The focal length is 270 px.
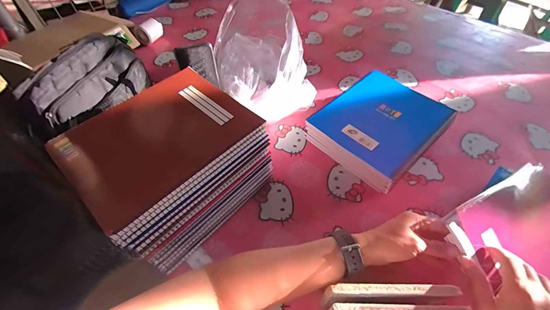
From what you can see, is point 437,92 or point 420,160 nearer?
point 420,160

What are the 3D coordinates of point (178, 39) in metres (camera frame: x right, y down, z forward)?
(-0.325, -0.387, 0.896)

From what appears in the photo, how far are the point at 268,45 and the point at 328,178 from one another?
1.437 feet

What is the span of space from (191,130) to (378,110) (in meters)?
0.389

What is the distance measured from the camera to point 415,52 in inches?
31.71

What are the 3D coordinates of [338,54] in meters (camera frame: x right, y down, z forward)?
(0.193, -0.302, 0.806)

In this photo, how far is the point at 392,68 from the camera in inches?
30.04

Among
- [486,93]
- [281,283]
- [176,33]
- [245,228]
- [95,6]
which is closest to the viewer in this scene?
[281,283]

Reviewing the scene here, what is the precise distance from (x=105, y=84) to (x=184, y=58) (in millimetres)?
165

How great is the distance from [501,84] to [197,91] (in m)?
0.776

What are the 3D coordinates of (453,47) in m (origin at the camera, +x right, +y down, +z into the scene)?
(0.546, -0.329, 0.819)

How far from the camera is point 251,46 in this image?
73.3 centimetres

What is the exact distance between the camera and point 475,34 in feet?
2.862

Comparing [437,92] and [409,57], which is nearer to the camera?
[437,92]

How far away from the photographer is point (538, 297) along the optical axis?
26.5 centimetres

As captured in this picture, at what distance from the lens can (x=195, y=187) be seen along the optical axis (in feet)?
1.205

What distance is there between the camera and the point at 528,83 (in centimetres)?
70.5

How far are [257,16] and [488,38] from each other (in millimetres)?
744

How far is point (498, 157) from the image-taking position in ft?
1.841

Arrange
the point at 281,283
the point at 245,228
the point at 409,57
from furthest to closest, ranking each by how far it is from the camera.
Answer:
the point at 409,57, the point at 245,228, the point at 281,283

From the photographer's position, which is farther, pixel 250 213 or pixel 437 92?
pixel 437 92

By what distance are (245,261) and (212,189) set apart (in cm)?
11.6

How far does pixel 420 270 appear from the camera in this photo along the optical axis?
390 mm
